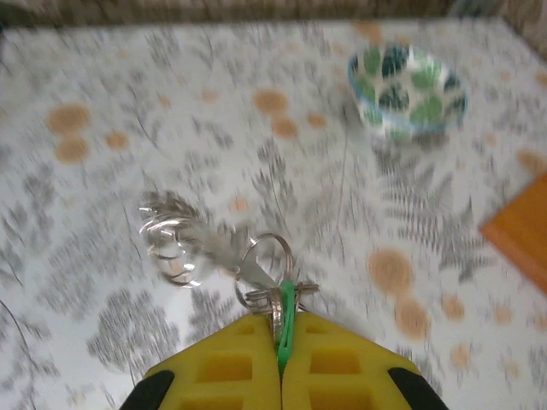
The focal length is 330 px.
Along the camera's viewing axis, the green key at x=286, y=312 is 87 mm out.
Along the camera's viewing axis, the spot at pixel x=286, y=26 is 449 mm out.
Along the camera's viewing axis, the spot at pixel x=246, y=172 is 315 mm out.
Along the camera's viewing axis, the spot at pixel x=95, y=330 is 228 mm out.
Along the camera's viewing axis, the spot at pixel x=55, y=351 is 219 mm out.
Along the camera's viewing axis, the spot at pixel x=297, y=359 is 67 mm out.
